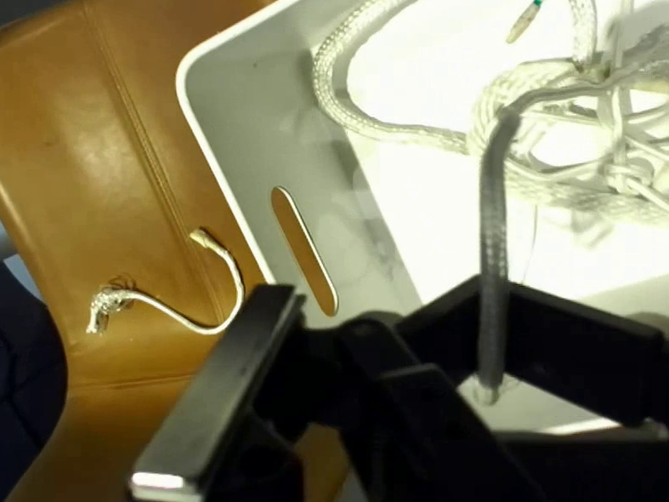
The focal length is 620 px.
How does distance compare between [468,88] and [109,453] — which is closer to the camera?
[468,88]

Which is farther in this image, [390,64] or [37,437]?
[37,437]

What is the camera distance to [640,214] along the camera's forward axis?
1.468 ft

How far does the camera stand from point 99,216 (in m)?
0.681

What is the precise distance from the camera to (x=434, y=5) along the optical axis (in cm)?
45.4

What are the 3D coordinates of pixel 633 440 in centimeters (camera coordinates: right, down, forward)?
(4.6, 2.9, 9.4)

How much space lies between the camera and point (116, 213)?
673 millimetres

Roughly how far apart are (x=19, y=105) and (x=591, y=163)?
1.858 ft

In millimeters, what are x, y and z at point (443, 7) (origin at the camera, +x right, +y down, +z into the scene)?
(81, -181, 454)

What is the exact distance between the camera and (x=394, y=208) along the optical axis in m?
0.532

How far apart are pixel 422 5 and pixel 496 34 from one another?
0.059 meters

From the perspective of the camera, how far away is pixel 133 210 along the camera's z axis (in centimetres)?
66.4

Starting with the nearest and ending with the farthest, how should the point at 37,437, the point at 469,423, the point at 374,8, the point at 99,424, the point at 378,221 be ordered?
the point at 469,423 < the point at 374,8 < the point at 378,221 < the point at 99,424 < the point at 37,437

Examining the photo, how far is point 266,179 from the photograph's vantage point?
42.3cm

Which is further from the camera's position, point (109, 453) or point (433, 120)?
point (109, 453)

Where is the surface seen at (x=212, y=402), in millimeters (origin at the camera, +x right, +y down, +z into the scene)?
(-19, 24, 103)

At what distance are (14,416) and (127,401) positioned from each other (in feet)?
5.400

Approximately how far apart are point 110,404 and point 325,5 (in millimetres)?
499

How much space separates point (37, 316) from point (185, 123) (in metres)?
1.487

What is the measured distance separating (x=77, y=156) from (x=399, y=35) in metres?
0.376

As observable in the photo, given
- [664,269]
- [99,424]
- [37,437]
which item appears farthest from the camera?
[37,437]

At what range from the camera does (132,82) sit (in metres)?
0.614

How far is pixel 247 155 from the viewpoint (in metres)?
0.411
